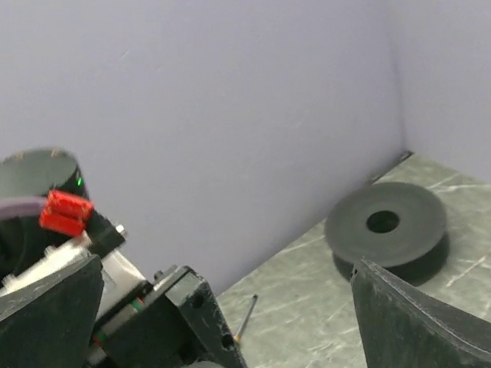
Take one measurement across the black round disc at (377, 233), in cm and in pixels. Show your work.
Real span: about 19.3 cm
Edge pixels: (325, 233), (447, 233)
Span in pixels = 447 - 325 = 122 px
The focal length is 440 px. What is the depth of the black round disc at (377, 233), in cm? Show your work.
Distance from the camera = focal length * real span / span in pixels = 440 * 19.3 / 122 = 69.6 cm
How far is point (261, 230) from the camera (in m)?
0.855
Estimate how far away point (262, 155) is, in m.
0.787
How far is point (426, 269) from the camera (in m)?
0.700
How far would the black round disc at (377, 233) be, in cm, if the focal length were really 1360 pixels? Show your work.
Distance from the camera = focal length * real span / span in pixels = 1360 * 19.3 / 122 = 215.1 cm
